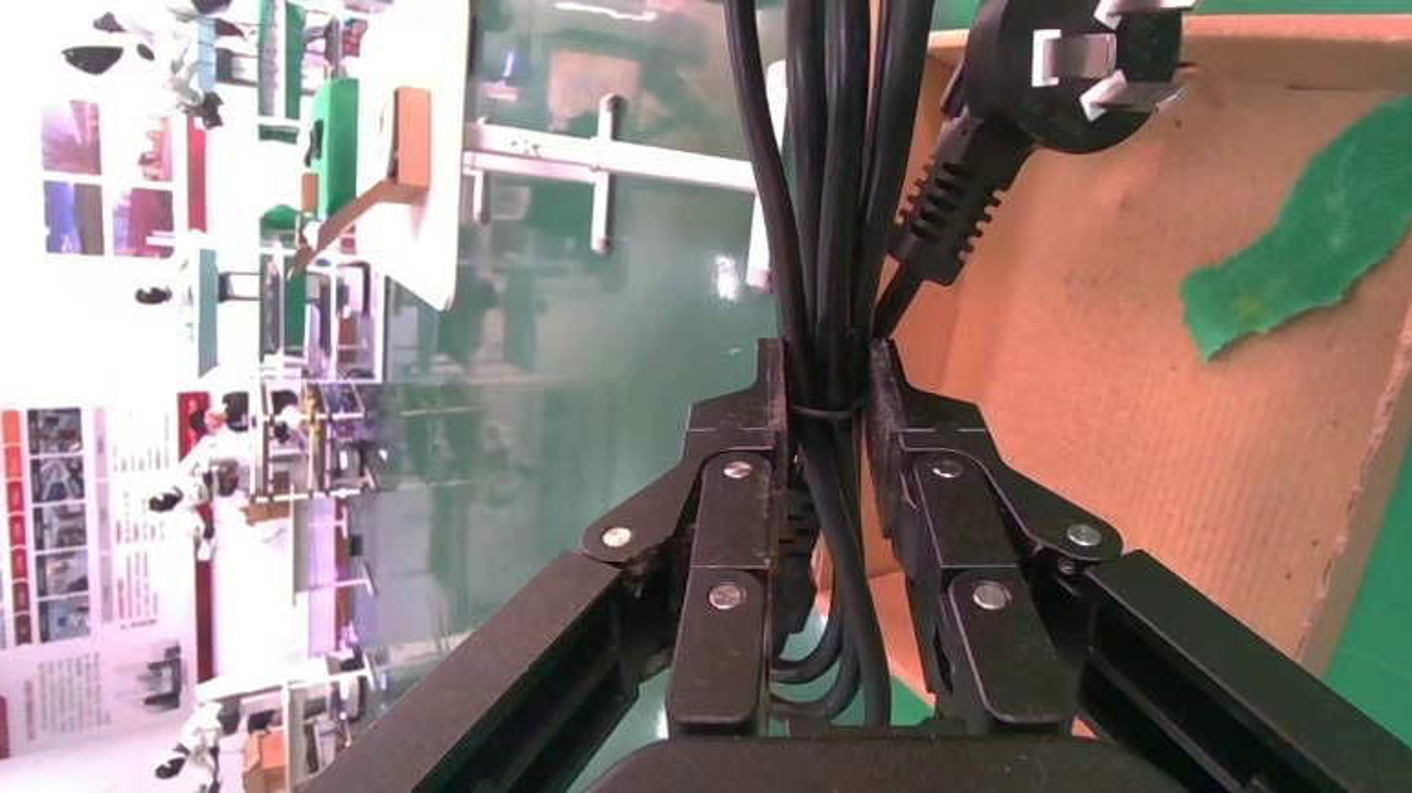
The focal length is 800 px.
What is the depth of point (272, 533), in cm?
389.7
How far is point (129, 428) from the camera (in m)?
3.55
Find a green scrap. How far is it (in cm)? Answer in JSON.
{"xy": [1324, 223], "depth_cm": 23.9}
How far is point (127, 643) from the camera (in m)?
3.69
